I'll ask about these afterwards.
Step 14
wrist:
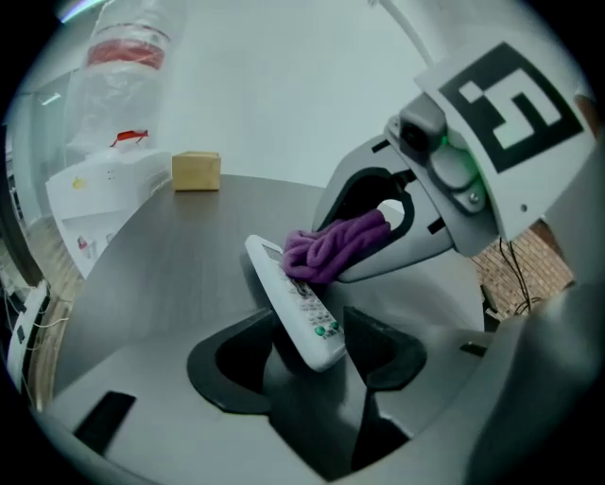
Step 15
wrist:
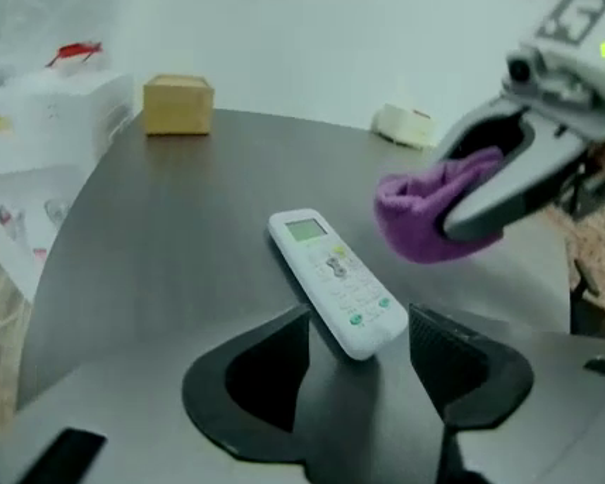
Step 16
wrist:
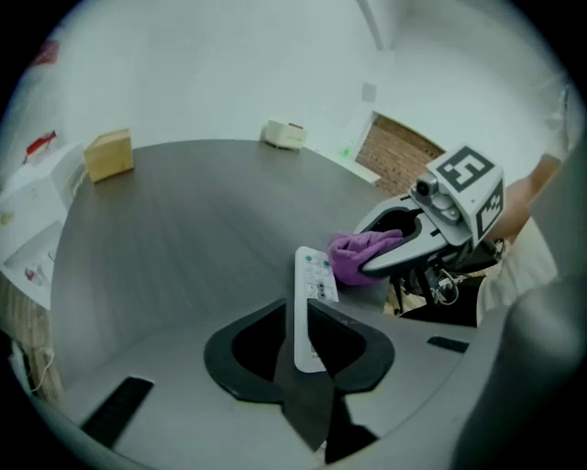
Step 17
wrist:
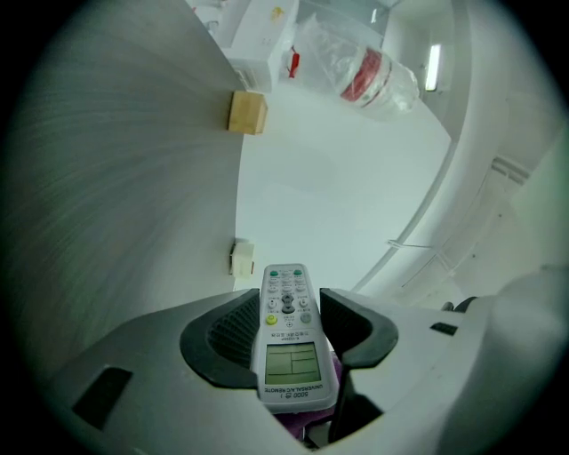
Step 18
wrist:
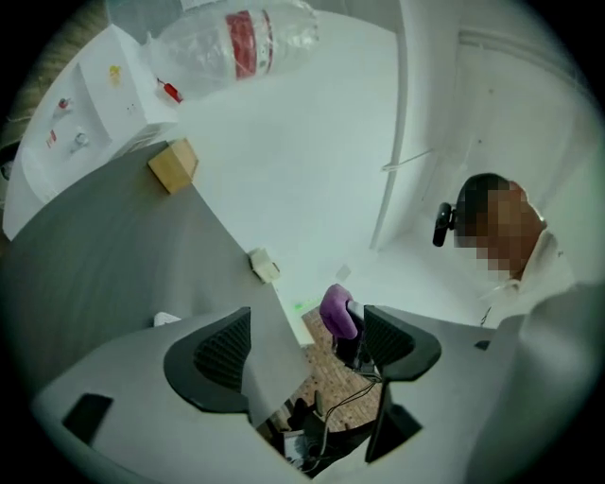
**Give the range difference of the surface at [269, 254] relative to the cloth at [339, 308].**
80.9 cm.

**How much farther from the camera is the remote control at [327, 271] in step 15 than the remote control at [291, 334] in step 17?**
7.3 cm.

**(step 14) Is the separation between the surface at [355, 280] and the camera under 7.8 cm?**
No.

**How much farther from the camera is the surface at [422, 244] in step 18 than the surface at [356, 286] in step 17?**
70.0 cm.

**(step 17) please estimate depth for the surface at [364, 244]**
100.6 cm.

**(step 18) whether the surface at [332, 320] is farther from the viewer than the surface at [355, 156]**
No.

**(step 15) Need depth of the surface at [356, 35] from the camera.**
46.9 cm.

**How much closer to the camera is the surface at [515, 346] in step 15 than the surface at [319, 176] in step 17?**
53.3 cm.

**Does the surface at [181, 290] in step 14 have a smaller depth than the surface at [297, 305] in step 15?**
Yes.

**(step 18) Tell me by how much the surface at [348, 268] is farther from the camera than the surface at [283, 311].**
85.9 cm.

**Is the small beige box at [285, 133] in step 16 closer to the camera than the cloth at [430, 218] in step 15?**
No.

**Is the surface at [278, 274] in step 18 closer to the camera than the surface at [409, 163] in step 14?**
No.

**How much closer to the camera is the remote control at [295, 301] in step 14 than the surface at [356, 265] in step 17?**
106.2 cm.

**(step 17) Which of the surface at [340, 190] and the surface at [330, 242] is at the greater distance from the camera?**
The surface at [330, 242].

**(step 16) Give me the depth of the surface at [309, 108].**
75.5 cm.

